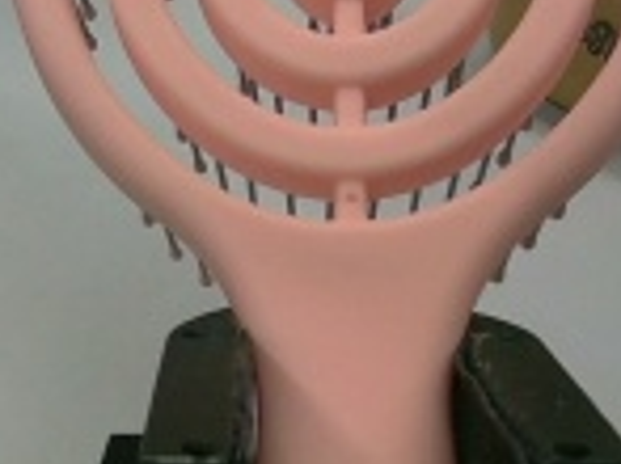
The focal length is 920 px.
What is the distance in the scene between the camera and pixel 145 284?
241 millimetres

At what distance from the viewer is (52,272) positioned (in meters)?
0.24

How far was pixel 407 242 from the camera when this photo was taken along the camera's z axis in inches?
3.64

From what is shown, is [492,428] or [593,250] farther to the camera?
[593,250]

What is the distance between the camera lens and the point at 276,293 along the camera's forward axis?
0.09m

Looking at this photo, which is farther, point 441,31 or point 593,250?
point 593,250

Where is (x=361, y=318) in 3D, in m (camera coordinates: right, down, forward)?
(0.005, 0.009, 0.091)

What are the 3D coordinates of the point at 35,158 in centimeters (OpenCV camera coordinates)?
(-8.2, -2.2, 27.5)

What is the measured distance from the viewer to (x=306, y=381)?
89mm

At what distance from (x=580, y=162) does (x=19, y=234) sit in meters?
0.19

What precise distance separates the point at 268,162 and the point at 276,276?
11 millimetres

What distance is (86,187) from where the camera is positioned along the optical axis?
10.47 inches

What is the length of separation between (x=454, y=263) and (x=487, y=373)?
0.01 m

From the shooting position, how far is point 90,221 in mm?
257

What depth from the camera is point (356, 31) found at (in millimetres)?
96

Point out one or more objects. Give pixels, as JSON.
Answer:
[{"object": "pink vented hairbrush", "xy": [365, 141]}]

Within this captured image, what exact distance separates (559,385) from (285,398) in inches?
1.02
